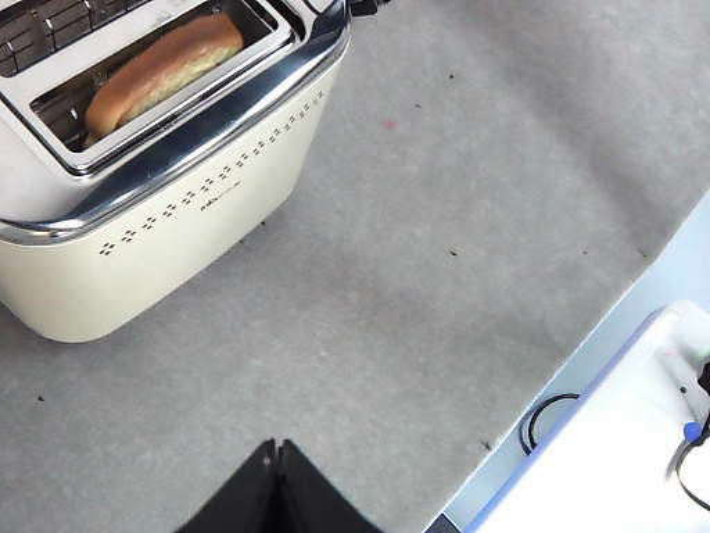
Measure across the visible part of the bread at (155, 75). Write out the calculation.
Actual span ≈ 2.8 cm
Edges: (141, 52), (168, 96)
Apparent span = sqrt((168 - 141)^2 + (96 - 52)^2) = 52 px
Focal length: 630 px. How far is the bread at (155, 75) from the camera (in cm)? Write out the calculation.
Distance from the camera = focal length * actual span / apparent span = 630 * 2.8 / 52 = 33.9 cm
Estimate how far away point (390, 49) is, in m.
0.596
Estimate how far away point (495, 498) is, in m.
0.474
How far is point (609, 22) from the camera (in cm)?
66.0
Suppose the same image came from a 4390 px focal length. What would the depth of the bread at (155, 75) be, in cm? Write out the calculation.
Distance from the camera = focal length * actual span / apparent span = 4390 * 2.8 / 52 = 236.4 cm
